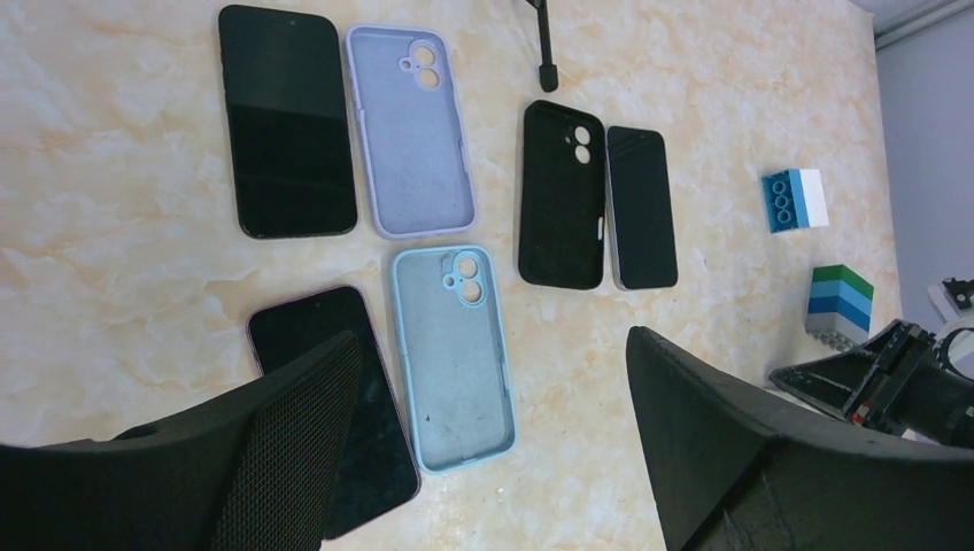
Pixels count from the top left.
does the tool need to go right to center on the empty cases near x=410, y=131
No.
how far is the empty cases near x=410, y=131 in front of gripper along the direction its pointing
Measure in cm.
22.6 centimetres.
